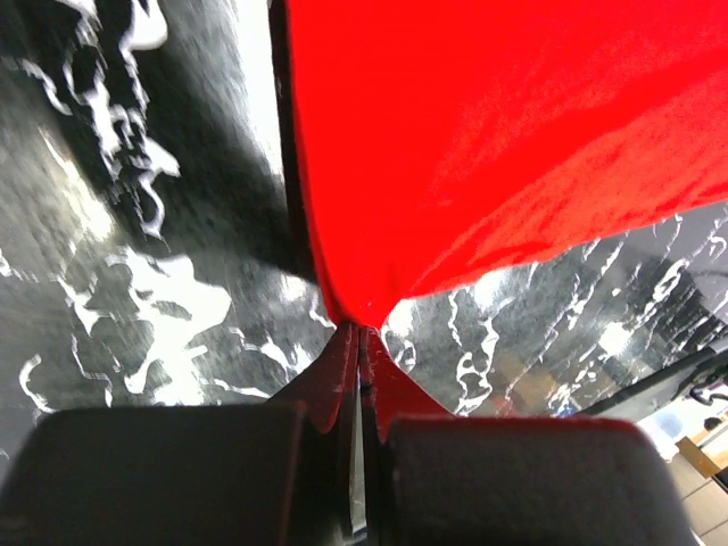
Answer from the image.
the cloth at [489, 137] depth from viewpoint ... 14.2 cm
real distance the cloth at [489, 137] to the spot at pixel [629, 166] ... 8.2 cm
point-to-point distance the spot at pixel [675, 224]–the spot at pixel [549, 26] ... 17.9 cm
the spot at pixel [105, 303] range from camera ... 12.0 cm
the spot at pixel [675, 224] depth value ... 24.9 cm
